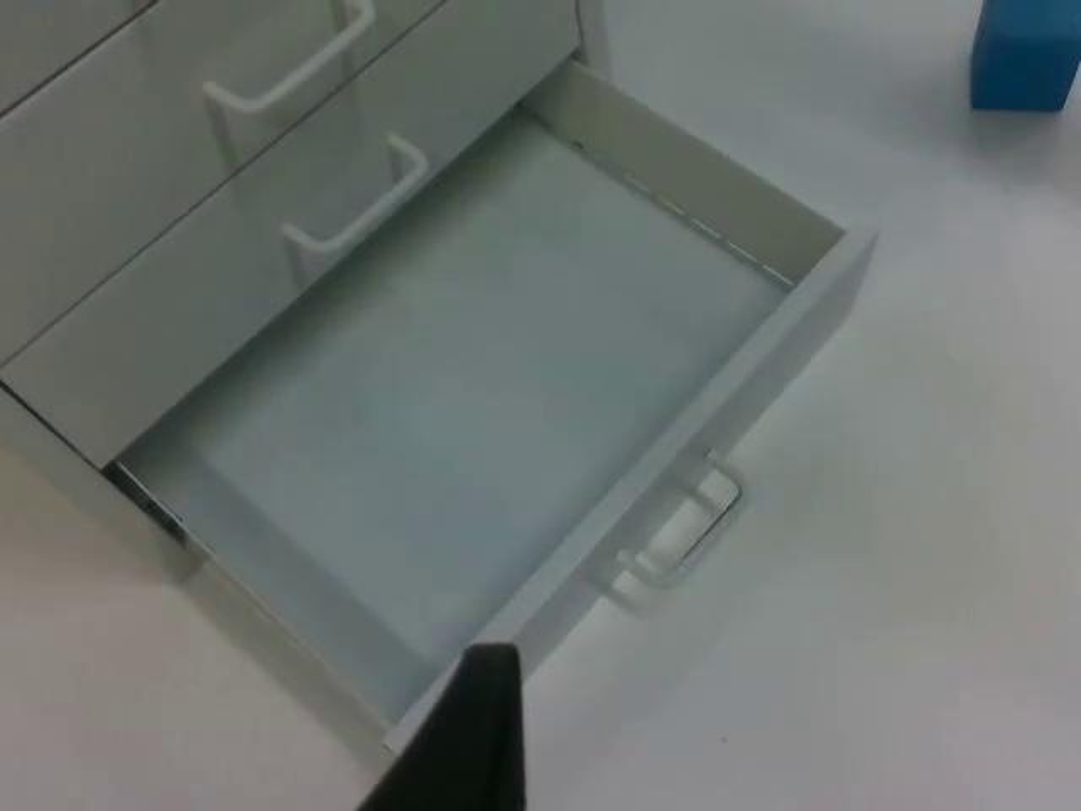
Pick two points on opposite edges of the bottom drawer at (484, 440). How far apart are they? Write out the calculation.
True size ~ 32.2 cm
Endpoints: (281, 620), (773, 187)
Apparent size = sqrt((773 - 281)**2 + (620 - 187)**2) = 655 px
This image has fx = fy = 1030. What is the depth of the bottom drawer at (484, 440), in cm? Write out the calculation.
Depth = focal length * true size / apparent size = 1030 * 32.2 / 655 = 50.6 cm
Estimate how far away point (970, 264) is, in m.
0.545
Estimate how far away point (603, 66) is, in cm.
55.9
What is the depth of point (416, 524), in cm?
51.4
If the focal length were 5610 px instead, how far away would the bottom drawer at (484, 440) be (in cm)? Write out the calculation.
Depth = focal length * true size / apparent size = 5610 * 32.2 / 655 = 275.8 cm
